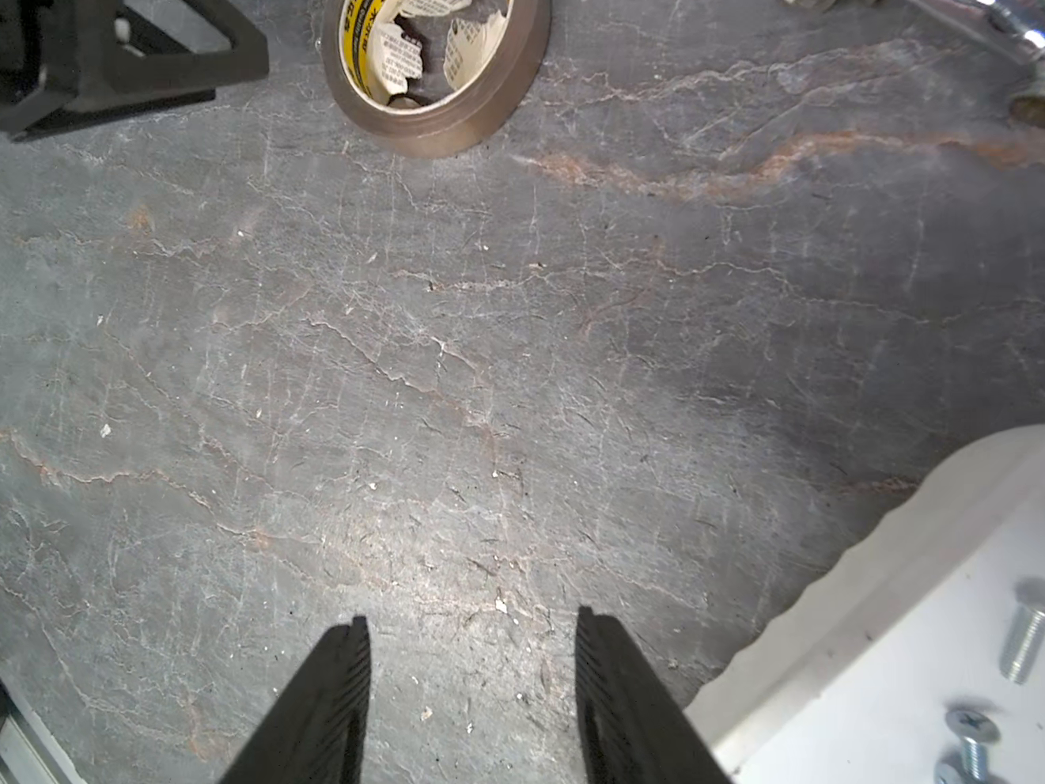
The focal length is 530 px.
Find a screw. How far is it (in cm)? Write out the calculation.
Position in the image: (1024, 642)
Endpoints: (1005, 676), (1043, 602)
Size in pixels = sqrt((1043 - 1005)**2 + (676 - 602)**2) = 83 px
Physical size ~ 2.3 cm
Distance = focal length * physical size / size in pixels = 530 * 2.3 / 83 = 14.7 cm
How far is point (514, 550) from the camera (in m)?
0.21
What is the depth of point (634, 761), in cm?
7.0
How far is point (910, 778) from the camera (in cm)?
16.0
